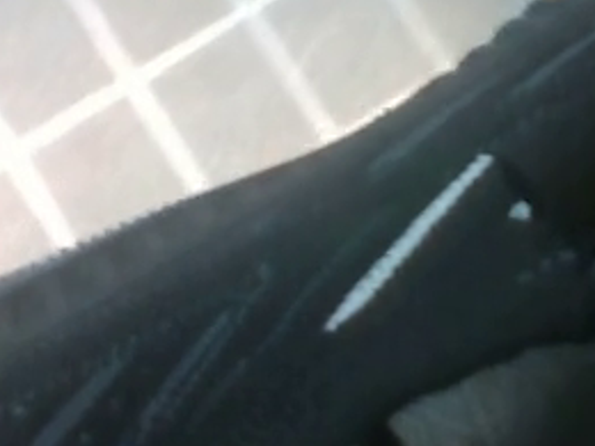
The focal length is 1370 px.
Operator: Guess how far the surface at [202, 88] is from the lens. (Unit: millimetres)
Robot: 395
Operator: What distance separates the surface at [106, 99] from the camera (millimetres)?
Robot: 395
Operator: What is the depth value of the surface at [24, 90] (millimetres)?
Robot: 395
Operator: Let me know whether the surface at [486, 30] is farther from the camera than 170 millimetres. Return a boolean.
Robot: true
Operator: Tell me the distance between the camera and the surface at [298, 65]. (Unit: millimetres)
Robot: 396
Operator: Need depth of the surface at [211, 67] from the camera. (Unit: millimetres)
Robot: 397
Operator: Compute the depth of the surface at [30, 113] in camera coordinates. (Unit: millimetres)
Robot: 394
Operator: Find the real distance, not the image one, between the surface at [24, 90] and the surface at [298, 65]. (Unit: millimetres)
Robot: 78
